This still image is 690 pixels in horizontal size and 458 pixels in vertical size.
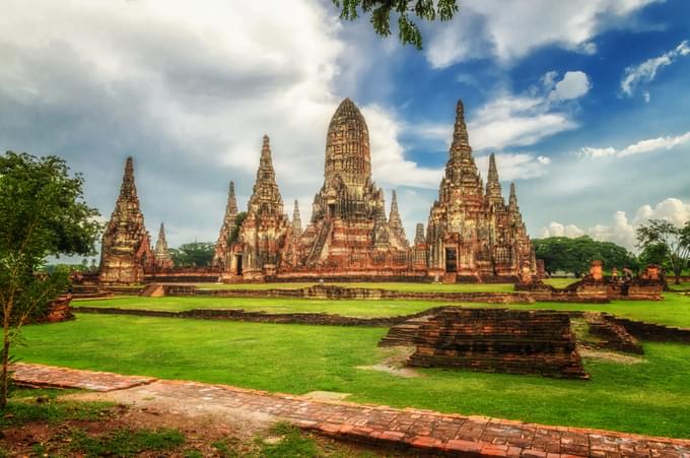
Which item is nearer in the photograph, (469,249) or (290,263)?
(469,249)

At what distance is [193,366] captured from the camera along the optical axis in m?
9.09

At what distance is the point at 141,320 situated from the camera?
692 inches

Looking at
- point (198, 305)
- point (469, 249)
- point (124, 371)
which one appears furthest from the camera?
point (469, 249)

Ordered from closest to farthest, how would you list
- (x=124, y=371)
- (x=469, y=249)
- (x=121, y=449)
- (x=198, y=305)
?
(x=121, y=449) → (x=124, y=371) → (x=198, y=305) → (x=469, y=249)

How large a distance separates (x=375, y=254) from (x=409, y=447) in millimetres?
37327

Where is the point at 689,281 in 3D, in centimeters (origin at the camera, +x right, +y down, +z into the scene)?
(3058, 468, 4388)

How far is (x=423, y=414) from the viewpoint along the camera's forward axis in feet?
18.9

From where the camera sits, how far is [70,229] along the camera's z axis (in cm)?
2964

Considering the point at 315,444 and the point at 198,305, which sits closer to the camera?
the point at 315,444

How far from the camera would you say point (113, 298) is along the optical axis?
2873 centimetres

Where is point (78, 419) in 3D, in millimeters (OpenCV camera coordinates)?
(-3084, 2209, 5723)

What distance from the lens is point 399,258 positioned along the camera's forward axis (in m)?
40.8

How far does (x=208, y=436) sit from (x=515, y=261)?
3618cm

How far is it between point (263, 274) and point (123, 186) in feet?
49.3

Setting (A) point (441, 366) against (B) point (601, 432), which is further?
(A) point (441, 366)

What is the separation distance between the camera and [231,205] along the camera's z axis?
62.9m

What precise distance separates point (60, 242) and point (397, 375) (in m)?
27.6

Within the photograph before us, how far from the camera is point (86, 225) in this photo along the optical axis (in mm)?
31812

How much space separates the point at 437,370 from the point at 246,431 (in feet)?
14.3

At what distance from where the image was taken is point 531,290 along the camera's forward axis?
78.0 ft

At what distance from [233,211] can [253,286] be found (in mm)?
29205

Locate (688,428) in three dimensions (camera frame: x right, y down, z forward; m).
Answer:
(3.84, 2.23, 5.53)
